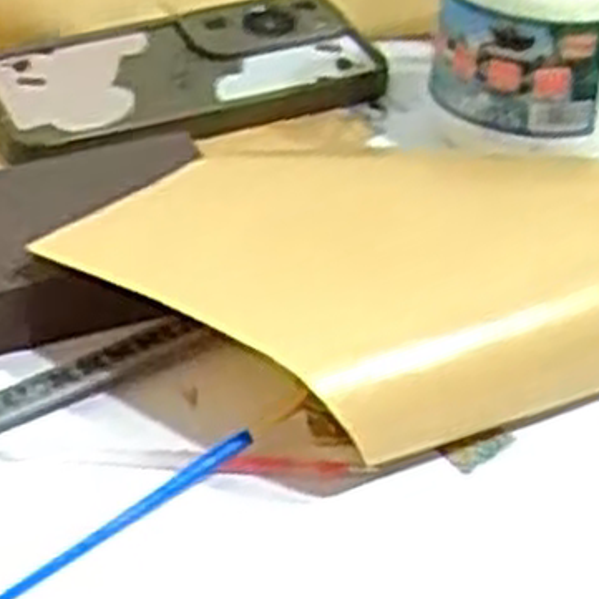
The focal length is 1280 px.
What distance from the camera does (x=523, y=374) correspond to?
37.4cm

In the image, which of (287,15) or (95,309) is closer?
(95,309)

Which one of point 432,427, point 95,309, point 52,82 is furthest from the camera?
point 52,82

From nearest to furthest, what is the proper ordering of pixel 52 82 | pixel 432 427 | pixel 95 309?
pixel 432 427, pixel 95 309, pixel 52 82

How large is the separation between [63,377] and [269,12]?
0.233 meters

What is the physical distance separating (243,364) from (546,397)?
0.089 meters

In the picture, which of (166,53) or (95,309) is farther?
(166,53)

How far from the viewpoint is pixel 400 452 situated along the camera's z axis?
14.17 inches

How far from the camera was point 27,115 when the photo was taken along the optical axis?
1.611ft

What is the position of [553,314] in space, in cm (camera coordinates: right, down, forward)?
(7.4, 0.5, 38.2)

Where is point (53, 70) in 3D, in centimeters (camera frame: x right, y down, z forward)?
(-10.0, -9.3, 51.5)

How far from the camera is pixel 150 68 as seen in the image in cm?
52.7

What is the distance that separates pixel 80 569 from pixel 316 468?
7.2 centimetres

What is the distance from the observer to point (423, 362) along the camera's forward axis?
1.200 feet

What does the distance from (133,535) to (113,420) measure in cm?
4.5

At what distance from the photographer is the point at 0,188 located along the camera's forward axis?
16.82 inches

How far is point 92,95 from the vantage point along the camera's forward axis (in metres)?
0.503

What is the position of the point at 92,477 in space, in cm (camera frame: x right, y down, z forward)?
(-5.9, 5.1, 36.2)

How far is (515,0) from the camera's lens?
1.457 ft

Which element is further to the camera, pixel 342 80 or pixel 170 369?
pixel 342 80

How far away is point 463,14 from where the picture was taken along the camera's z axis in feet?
1.519

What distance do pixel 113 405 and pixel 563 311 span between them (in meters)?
0.135
